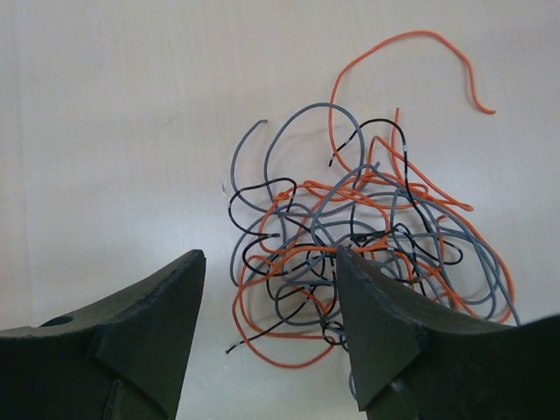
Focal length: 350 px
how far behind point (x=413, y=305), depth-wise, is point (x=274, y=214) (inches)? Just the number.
5.0
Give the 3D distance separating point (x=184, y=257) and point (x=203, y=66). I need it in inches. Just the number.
5.8
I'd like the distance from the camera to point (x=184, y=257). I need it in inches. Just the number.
5.2
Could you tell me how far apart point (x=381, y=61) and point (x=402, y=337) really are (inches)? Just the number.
7.6
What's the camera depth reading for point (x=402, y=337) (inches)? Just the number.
2.6
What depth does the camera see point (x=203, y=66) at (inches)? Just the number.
8.9
